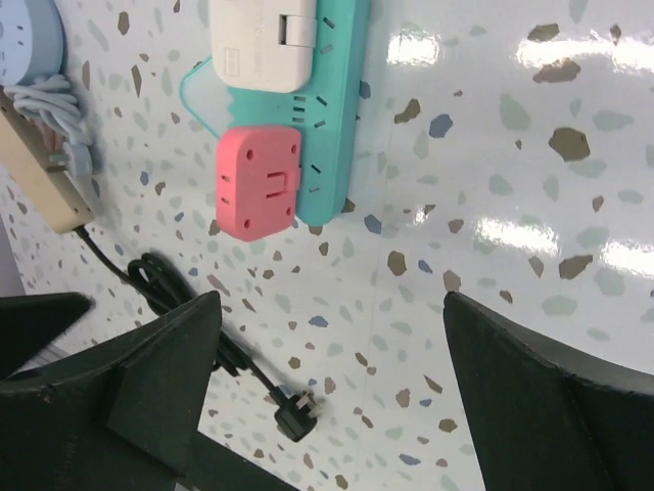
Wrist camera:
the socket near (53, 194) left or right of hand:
left
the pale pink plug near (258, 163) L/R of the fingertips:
left
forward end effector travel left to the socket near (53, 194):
0.215 m
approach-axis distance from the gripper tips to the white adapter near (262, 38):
0.146 m
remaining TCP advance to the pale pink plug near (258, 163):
0.096 m
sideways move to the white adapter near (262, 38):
left: 0.039 m
